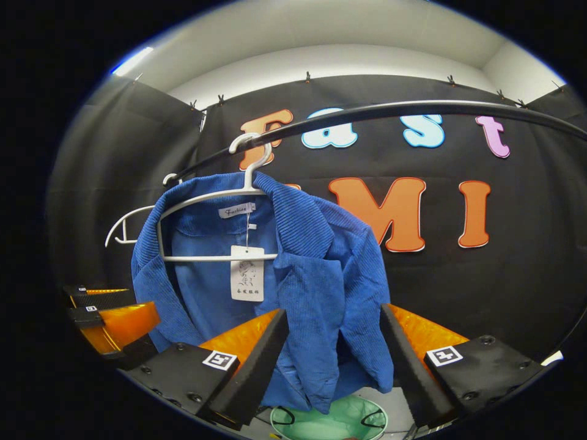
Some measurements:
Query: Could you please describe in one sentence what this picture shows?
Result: A blue jacket with a paper tag is on a white hanger near a dark rail, with black and orange gripper fingers in front and large colourful letters on a black curtain behind.
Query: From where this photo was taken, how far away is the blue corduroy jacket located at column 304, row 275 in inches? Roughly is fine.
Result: 10 in
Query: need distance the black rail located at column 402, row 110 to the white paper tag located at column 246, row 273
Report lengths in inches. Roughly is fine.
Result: 12 in
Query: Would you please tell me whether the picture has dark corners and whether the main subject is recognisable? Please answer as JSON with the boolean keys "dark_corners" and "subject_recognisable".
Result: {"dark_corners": true, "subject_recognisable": true}
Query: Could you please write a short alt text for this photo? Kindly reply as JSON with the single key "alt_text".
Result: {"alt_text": "Fisheye view of a blue jacket on a white hanger, with gripper fingers in the foreground and colourful letters on a black backdrop."}
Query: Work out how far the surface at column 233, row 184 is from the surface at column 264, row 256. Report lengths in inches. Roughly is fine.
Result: 5 in
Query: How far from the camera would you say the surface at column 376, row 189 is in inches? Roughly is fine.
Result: 27 in
